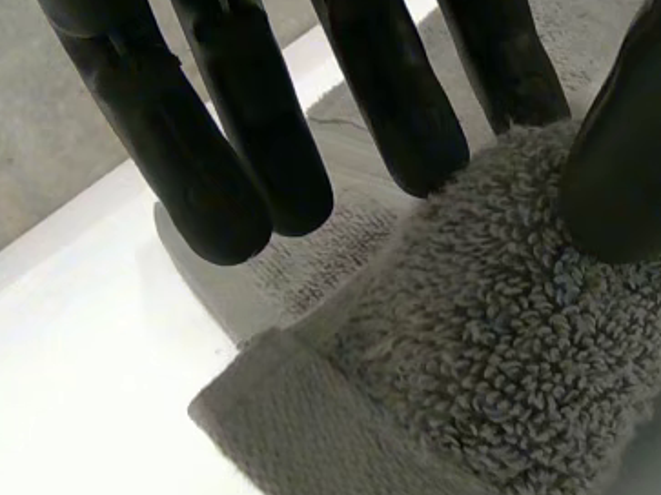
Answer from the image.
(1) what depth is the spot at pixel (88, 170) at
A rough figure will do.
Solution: Depth: 0.67 metres.
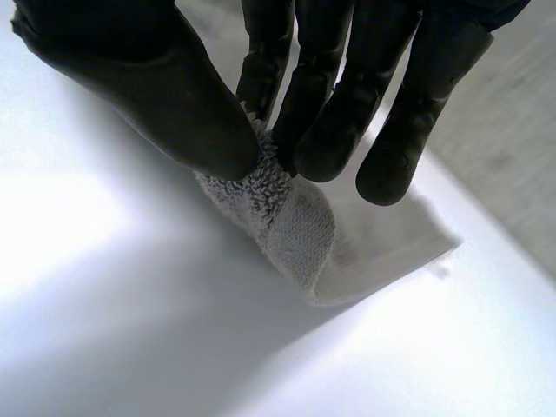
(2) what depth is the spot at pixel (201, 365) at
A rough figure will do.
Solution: Depth: 0.15 metres.
